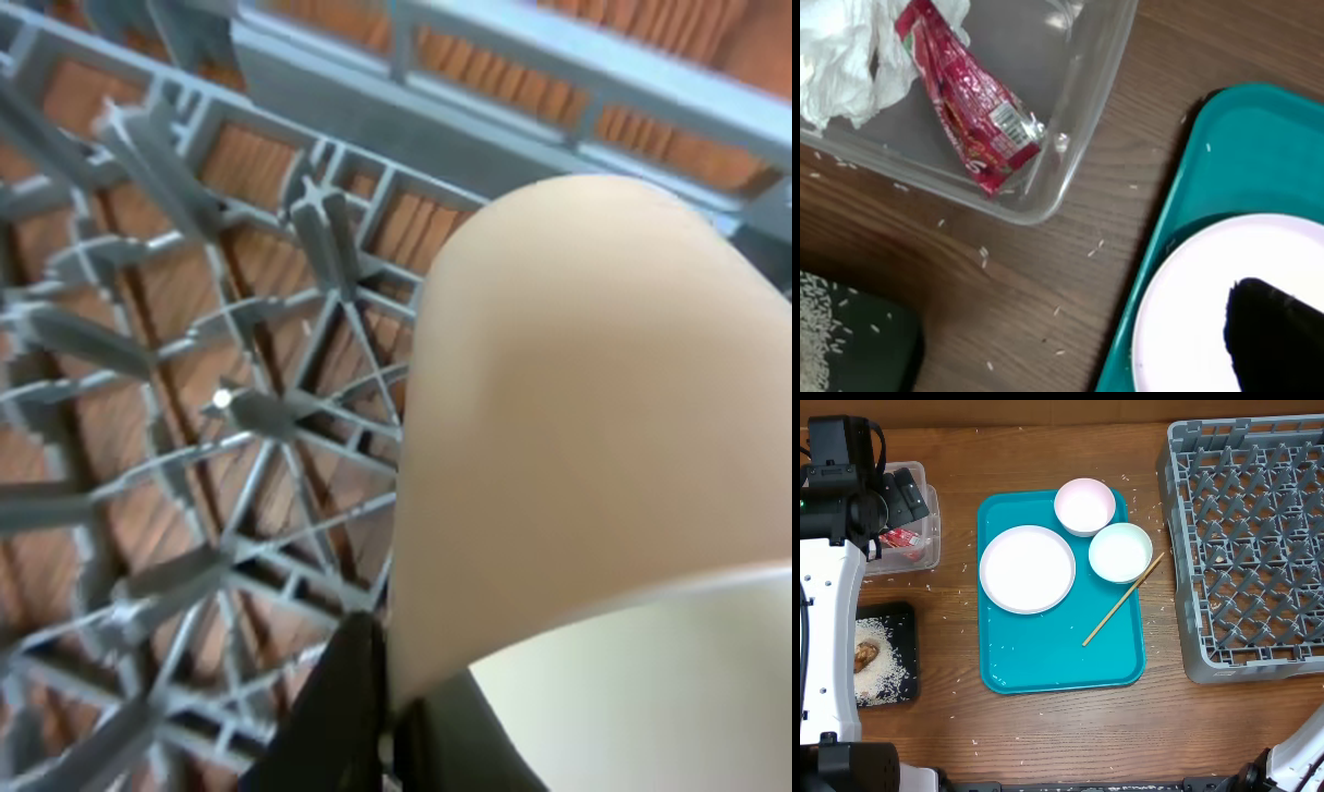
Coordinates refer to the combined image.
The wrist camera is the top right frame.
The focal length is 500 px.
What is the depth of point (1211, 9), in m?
0.384
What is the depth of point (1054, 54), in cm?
37.3
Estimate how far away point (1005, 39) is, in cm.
37.6
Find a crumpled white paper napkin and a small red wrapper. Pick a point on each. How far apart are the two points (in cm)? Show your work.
Crumpled white paper napkin: pixel (845, 22), depth ≈ 34.9 cm
Small red wrapper: pixel (967, 98), depth ≈ 33.5 cm
Gap across the image ≈ 10.3 cm
Depth gap = 34.9 - 33.5 = 1.4 cm
Straight-line distance = √(gap across the image² + depth gap²) = √(10.3² + 1.4²) = 10.4 cm
